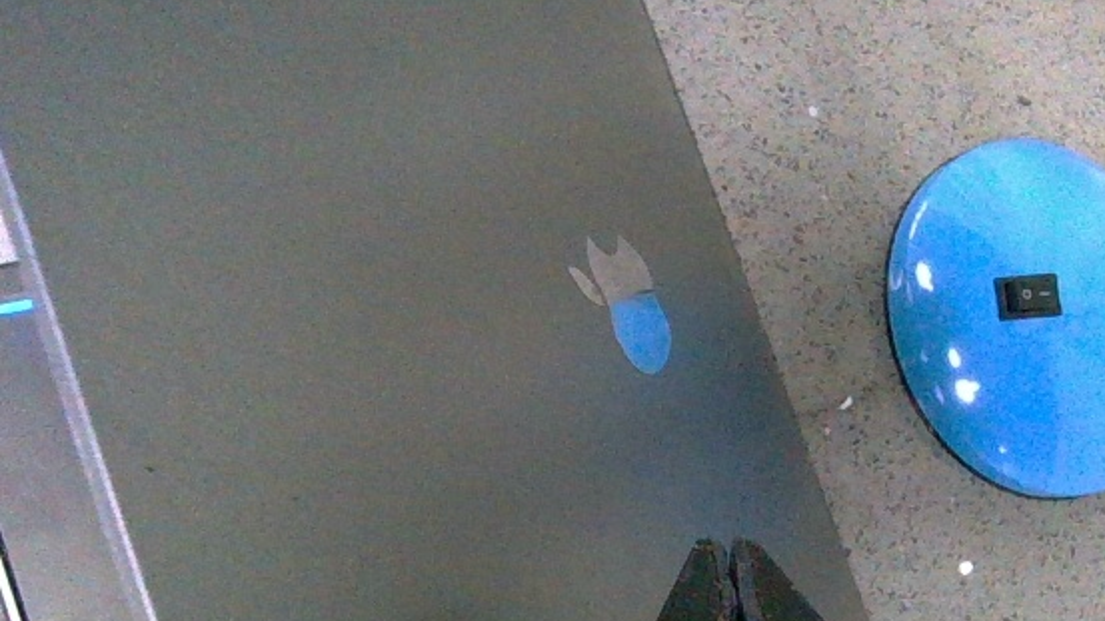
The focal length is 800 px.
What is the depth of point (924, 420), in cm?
28.9
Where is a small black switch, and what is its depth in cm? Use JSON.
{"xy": [1030, 296], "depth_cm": 27.1}
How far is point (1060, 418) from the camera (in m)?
0.285
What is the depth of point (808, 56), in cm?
30.1
